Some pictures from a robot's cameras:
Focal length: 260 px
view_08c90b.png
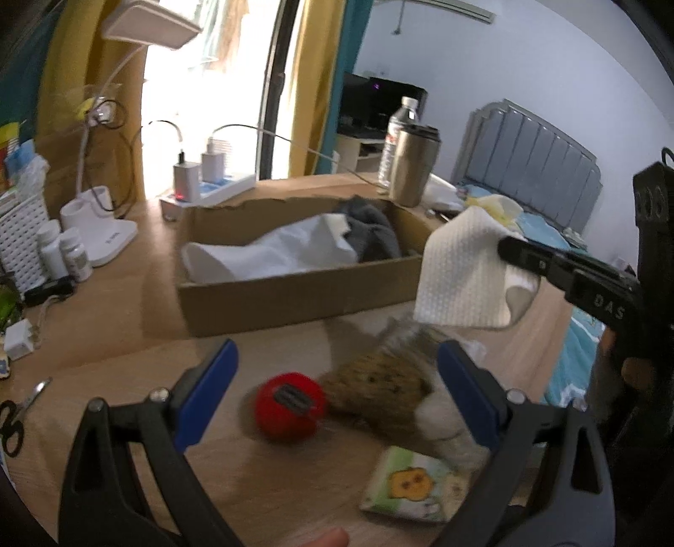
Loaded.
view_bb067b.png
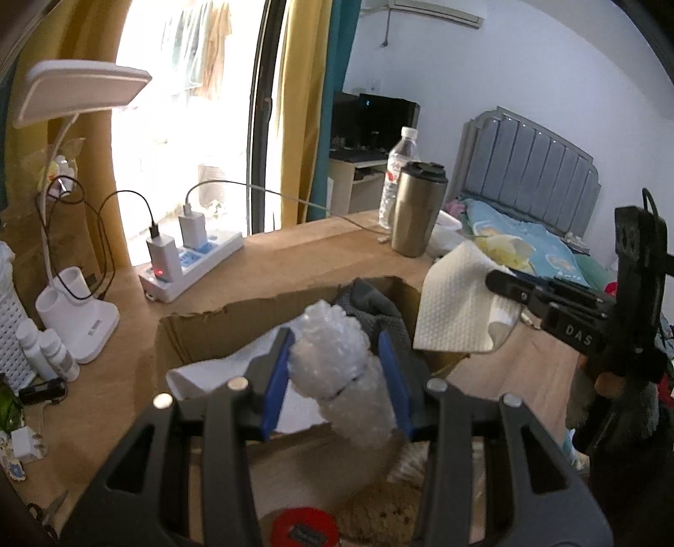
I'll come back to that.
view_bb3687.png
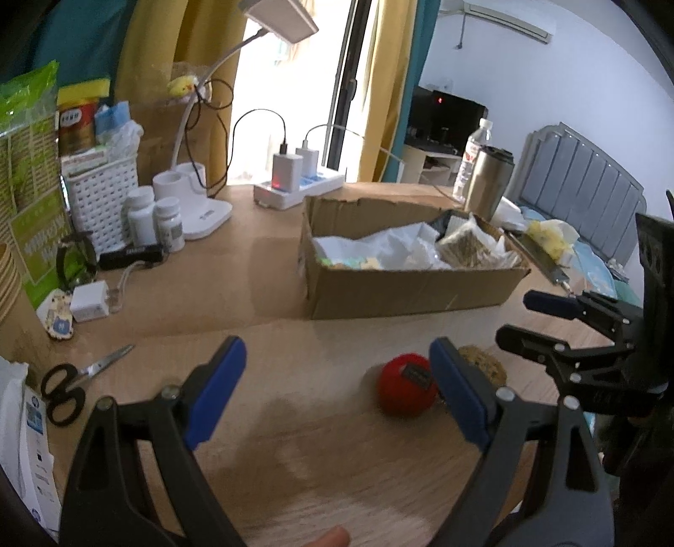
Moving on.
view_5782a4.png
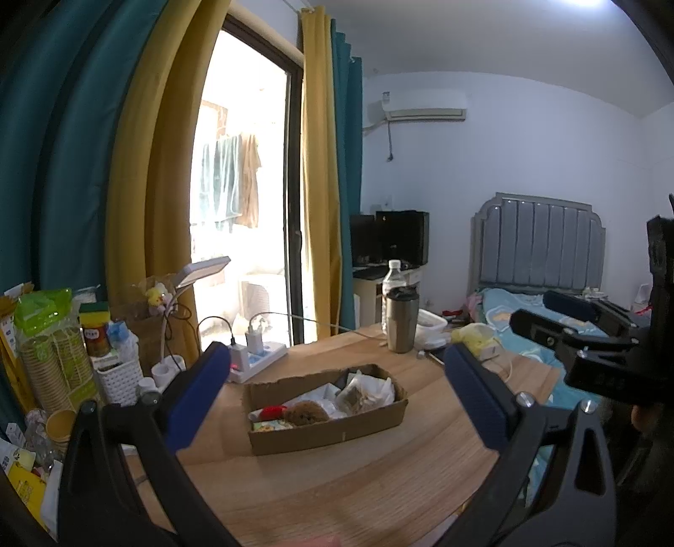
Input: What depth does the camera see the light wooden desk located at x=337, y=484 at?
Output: 269 millimetres.
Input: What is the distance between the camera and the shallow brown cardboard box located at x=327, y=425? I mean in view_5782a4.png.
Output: 329 millimetres.
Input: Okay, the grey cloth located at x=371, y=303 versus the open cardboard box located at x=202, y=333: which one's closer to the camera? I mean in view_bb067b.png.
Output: The open cardboard box.
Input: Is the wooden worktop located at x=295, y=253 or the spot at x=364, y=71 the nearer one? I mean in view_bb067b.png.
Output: The wooden worktop located at x=295, y=253.
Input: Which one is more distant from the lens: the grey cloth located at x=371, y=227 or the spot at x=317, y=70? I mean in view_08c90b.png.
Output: The spot at x=317, y=70.
